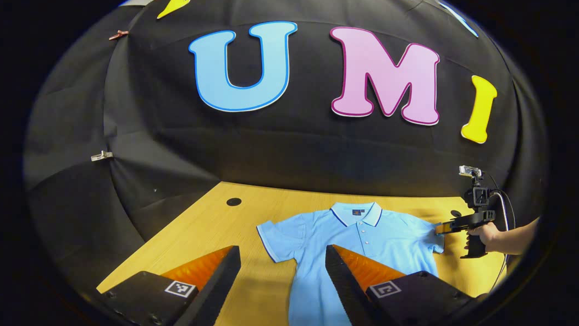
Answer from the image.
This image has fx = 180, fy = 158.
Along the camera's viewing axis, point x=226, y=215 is 50.1 centimeters out.
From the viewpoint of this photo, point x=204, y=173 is 66.8 centimeters away.
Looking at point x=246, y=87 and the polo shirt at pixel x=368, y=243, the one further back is point x=246, y=87.
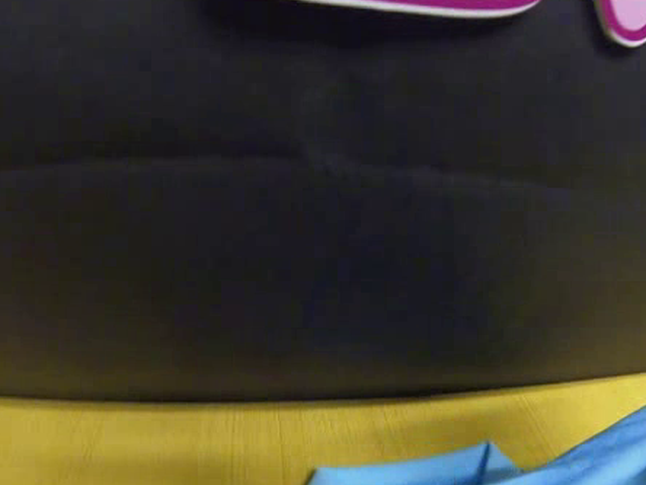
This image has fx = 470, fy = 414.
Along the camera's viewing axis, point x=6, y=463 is 26.6 centimeters out.
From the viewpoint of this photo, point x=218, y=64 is 15.5 centimeters away.
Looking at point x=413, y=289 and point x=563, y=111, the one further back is point x=413, y=289.
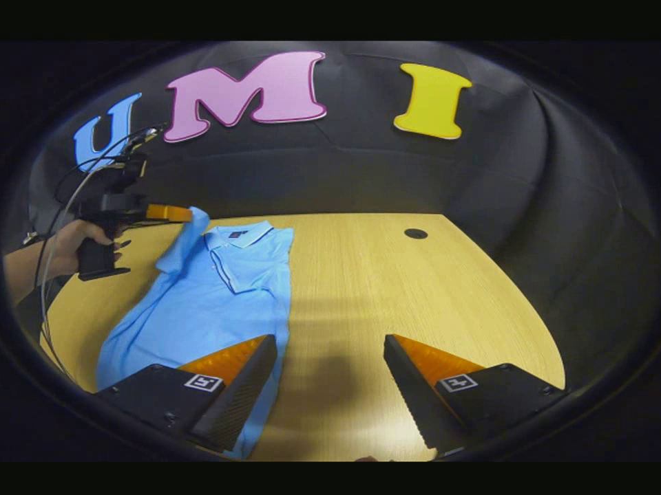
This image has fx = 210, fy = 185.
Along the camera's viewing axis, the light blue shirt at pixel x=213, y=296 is 30.2 centimeters out.
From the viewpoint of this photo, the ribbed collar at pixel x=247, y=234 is 48.0 centimeters away.
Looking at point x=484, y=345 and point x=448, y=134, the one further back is point x=448, y=134.
